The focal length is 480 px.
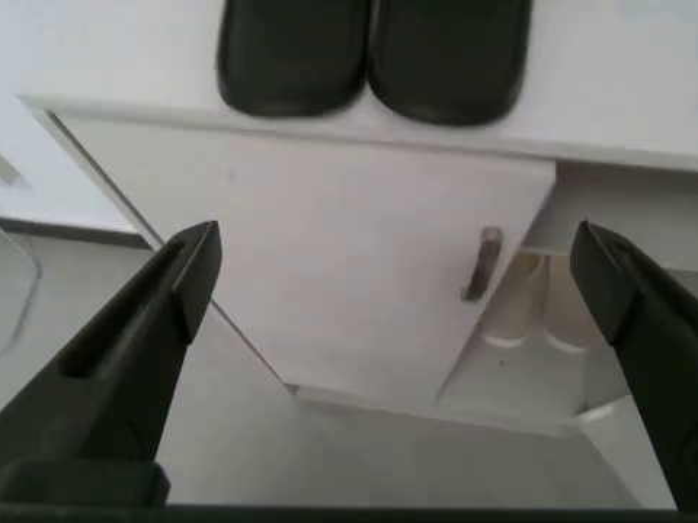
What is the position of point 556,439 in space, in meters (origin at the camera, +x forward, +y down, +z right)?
(0.931, 0.356, 0.413)

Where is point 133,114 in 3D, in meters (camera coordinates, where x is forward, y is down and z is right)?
(0.237, -0.073, -0.107)

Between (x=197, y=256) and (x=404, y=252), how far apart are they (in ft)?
0.733

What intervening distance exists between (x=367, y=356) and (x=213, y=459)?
54.5cm

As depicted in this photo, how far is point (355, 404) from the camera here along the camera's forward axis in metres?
0.968

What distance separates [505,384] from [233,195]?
2.247ft

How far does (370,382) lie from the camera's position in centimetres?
71.5

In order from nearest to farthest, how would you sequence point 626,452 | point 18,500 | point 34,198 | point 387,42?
1. point 18,500
2. point 387,42
3. point 626,452
4. point 34,198

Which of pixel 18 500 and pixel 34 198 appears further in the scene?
pixel 34 198

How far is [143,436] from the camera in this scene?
0.086m

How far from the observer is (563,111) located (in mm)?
222

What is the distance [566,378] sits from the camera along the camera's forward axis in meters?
0.816

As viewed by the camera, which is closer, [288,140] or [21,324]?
[288,140]

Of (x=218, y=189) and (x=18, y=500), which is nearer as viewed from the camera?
(x=18, y=500)

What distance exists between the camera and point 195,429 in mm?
969

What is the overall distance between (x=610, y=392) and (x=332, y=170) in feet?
2.025

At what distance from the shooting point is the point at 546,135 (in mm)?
216

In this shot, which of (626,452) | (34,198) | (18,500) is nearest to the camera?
(18,500)

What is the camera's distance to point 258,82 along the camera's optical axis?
219 millimetres

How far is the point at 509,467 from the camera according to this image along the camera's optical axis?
3.003ft

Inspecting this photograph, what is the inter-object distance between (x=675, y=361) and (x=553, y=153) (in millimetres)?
157

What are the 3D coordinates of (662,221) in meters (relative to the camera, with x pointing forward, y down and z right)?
(0.460, -0.040, 0.312)

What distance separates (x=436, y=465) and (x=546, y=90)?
2.793 feet
